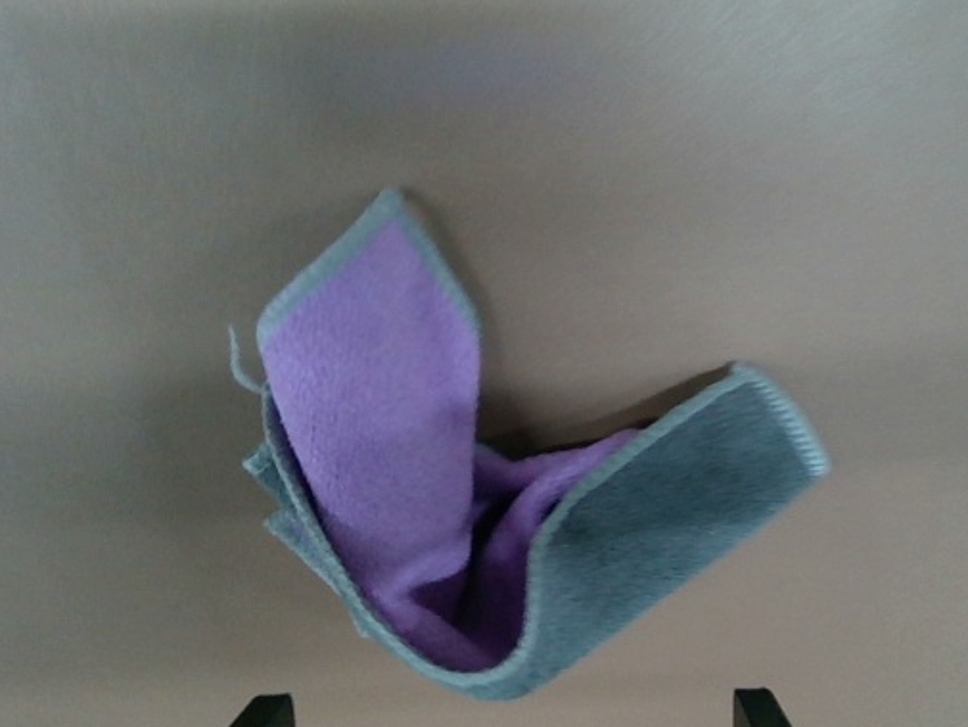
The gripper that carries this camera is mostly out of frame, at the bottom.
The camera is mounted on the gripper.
> Do we move right or left to line up with the towel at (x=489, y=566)?
Left.
> In the direction the gripper is pointing, how far off is the towel? A rough figure will do.
8cm.
